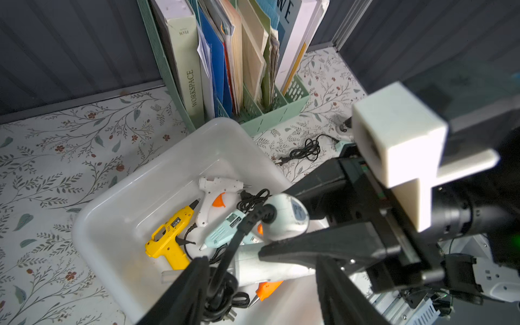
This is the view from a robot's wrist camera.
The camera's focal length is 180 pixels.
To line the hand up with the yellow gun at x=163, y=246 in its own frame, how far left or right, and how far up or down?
0.187 m to the left, then 0.209 m down
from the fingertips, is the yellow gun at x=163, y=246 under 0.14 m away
No
